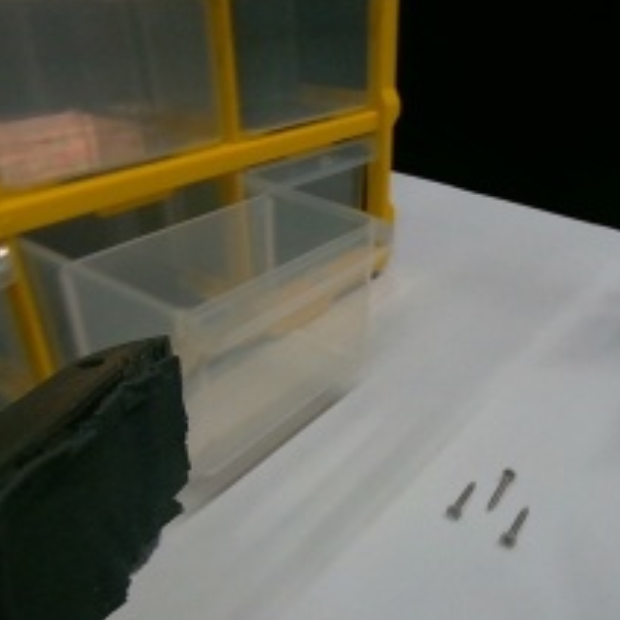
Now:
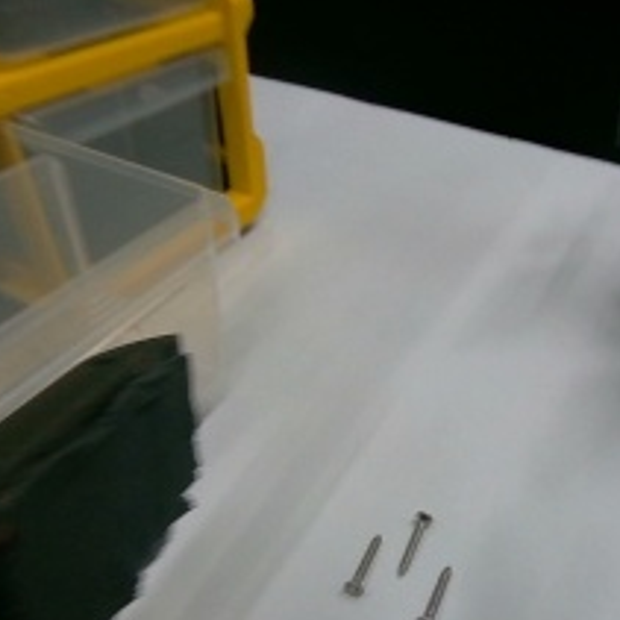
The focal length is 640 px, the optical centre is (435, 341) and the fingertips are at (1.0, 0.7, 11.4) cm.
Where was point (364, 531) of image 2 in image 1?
[462, 478]
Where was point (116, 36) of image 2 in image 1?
[311, 123]
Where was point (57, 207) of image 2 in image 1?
[261, 231]
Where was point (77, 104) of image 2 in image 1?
[281, 166]
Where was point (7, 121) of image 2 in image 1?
[240, 174]
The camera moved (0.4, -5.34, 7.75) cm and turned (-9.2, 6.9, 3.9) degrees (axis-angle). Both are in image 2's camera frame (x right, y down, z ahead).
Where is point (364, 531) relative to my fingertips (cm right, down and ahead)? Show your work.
In image 1: (462, 478)
Lens distortion: small
With the camera's turn undone = (462, 478) rotated by (9.2, -6.9, -3.9) degrees = (391, 374)
Parallax in y = 374 − 531 = -157 px
Pixels from centre = 374 − 341 = 33 px
Depth = (focal length × move down − pixels from centre × move ahead) ÷ parallax = (640 × (-5.34) − 33 × 7.75) ÷ (-157) = (-3417.6 − 255.75) ÷ (-157) = -3673.35 ÷ (-157) = 23.4 cm
Right of the camera = (x − centre x) × depth ÷ focal length = (364 − 435) × 23.4 ÷ 640 = -2.6 cm
Down from the camera = (y − centre y) × depth ÷ focal length = (531 − 341) × 23.4 ÷ 640 = 6.9 cm
Offset = (right, down, depth) − fingertips = (-2.6, 6.9, 23.4) − (1.0, 0.7, 11.4) = (-3.6, 6.2, 12.0) cm
Between the fingers? no
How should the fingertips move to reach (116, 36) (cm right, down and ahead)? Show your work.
In image 1: (311, 123)
Lens distortion: small
With the camera's turn undone = (311, 123) rotated by (9.2, -6.9, -3.9) degrees = (196, 3)
Parallax in x = 196 − 116 = 80 px
Pixels from centre = 196 − 435 = -239 px
Depth = (focal length × move right − pixels from centre × move ahead) ÷ parallax = (640 × 0.4 − (-239) × 7.75) ÷ 80 = (256 − (-1852.25)) ÷ 80 = 2108.25 ÷ 80 = 26.4 cm
Right of the camera ≈ -13.3 cm
Down from the camera ≈ -12.7 cm
Offset = (right, down, depth) − fingertips = (-13.3, -12.7, 26.4) − (1.0, 0.7, 11.4) = (-14.3, -13.4, 15.0) cm
Between the fingers? no
